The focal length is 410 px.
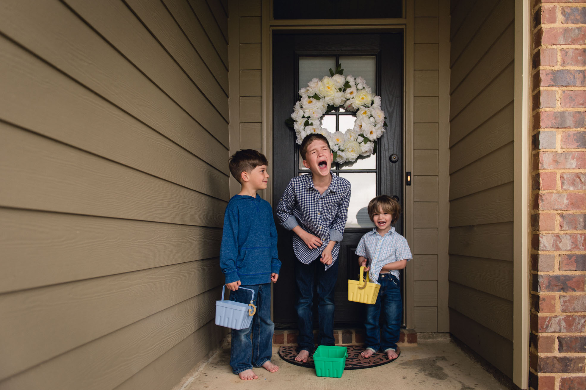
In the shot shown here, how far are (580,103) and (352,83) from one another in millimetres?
1500

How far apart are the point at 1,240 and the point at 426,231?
8.47 ft

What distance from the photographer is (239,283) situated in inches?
83.4

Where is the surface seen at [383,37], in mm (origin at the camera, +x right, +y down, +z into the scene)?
(672, -1172, 3013)

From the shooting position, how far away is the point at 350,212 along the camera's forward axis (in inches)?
118

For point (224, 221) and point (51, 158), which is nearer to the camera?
point (51, 158)

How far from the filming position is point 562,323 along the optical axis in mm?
1727

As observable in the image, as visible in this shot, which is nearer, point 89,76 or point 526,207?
point 89,76

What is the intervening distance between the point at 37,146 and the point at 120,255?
52 centimetres

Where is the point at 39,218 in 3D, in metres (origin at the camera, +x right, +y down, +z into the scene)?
(-0.64, 0.06, 1.02)

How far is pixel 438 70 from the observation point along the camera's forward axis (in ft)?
9.64

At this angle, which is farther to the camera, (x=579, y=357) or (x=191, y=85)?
(x=191, y=85)

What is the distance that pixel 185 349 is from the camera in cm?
204

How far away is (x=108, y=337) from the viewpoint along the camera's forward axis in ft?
4.34

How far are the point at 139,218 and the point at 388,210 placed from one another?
154cm

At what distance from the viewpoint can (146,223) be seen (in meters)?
1.62

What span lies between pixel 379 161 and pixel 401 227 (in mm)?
505

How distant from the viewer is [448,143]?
292 cm

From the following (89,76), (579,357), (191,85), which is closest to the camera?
(89,76)

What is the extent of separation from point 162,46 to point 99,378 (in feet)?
4.40

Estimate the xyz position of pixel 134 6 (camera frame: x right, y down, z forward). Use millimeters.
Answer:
(-600, -716, 1539)

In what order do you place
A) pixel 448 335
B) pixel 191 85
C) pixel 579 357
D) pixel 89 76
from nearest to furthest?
pixel 89 76 < pixel 579 357 < pixel 191 85 < pixel 448 335

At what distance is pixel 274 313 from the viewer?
2.95 metres
